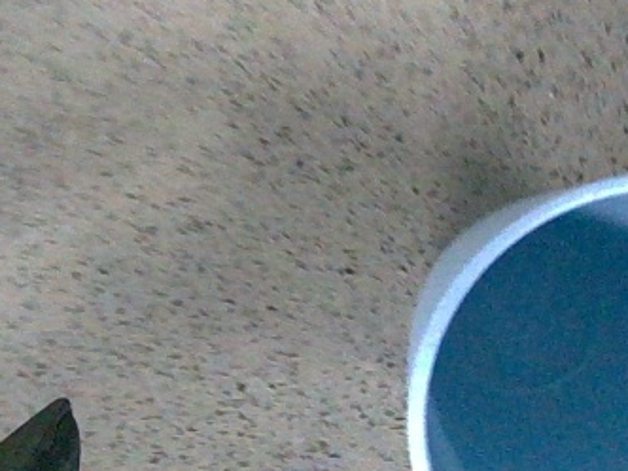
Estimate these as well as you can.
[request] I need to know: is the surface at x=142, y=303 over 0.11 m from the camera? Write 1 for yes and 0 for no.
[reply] 1
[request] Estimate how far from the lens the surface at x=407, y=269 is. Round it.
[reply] Looks like 0.22 m.
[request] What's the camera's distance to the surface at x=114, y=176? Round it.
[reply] Approximately 0.23 m.
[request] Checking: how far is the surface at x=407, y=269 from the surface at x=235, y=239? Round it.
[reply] That's roughly 0.05 m.
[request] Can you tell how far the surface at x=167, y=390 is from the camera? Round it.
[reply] 0.23 m.
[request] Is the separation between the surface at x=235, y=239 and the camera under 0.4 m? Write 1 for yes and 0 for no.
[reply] 1
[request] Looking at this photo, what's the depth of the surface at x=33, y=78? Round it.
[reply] Around 0.23 m.
